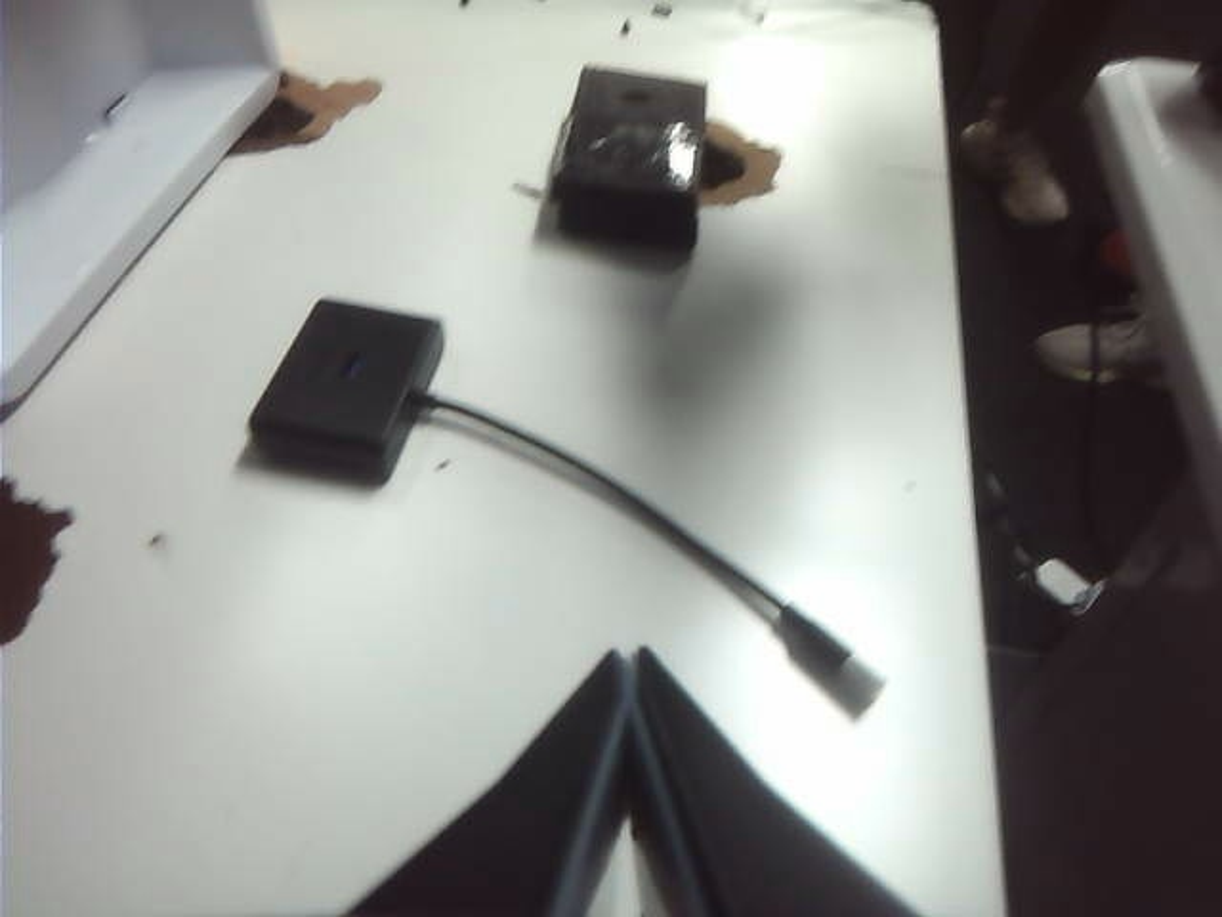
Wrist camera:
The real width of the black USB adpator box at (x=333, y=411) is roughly 5 centimeters.
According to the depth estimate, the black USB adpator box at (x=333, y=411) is 31 centimeters from the camera.
